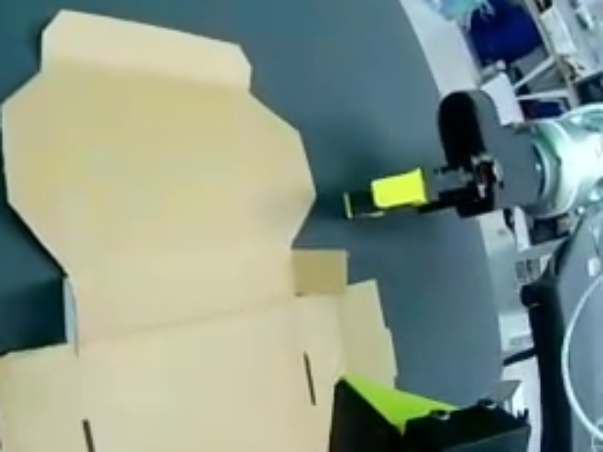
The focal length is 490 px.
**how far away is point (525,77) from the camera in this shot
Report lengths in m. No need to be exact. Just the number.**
3.92

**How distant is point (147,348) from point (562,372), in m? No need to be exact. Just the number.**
1.29

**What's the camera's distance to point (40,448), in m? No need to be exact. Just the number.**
0.22

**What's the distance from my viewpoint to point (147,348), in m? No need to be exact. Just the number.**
0.28

